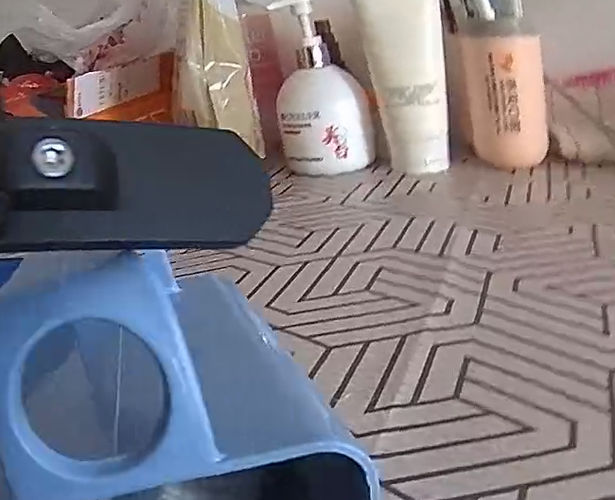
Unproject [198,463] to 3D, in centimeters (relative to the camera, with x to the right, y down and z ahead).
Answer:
(-1.4, 2.8, 8.9)

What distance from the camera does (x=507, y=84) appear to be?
0.50m

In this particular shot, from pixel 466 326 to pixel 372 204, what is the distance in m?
0.19

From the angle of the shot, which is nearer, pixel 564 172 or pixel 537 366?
pixel 537 366

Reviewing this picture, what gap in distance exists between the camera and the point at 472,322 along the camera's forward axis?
287 mm

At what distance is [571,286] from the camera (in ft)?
1.02

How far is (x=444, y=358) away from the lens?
0.26m

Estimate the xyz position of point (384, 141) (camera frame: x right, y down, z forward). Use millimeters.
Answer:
(66, -91, 582)

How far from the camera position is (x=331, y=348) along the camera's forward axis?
0.910 ft

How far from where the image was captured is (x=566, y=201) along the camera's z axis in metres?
0.44

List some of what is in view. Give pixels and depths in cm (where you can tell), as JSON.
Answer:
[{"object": "round window", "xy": [96, 393]}, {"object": "blue container", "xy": [171, 455], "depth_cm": 8.8}]

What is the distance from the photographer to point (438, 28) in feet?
1.69

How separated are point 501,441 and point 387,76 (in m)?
0.37

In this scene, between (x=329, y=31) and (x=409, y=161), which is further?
(x=329, y=31)

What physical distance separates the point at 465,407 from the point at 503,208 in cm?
22.8

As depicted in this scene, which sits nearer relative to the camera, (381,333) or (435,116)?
(381,333)

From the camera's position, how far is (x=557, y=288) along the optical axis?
0.31m

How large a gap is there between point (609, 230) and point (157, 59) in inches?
16.57
